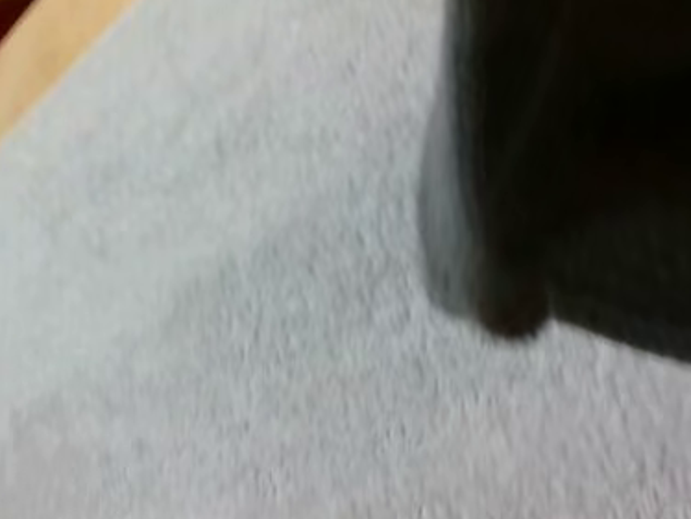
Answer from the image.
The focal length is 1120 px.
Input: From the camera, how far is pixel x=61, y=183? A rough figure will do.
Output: 56 cm
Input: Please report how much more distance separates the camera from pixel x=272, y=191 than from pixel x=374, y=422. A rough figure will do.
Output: 6 cm
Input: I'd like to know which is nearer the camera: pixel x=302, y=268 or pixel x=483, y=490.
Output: Pixel x=483, y=490
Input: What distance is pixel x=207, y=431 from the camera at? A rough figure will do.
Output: 44 cm
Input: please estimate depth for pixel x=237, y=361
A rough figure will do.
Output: 43 cm
